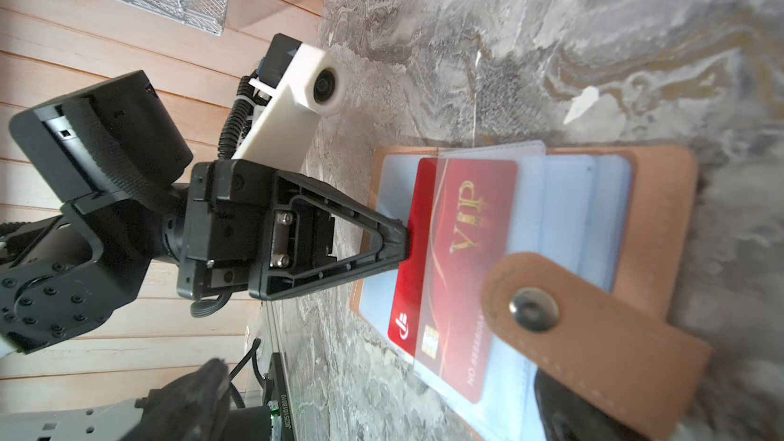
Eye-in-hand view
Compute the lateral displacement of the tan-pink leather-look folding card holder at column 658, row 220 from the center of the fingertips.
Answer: Right 2.7 in.
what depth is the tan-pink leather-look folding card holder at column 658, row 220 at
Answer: About 3.1 in.
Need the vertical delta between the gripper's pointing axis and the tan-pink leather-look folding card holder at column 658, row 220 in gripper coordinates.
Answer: Up 1.9 in.
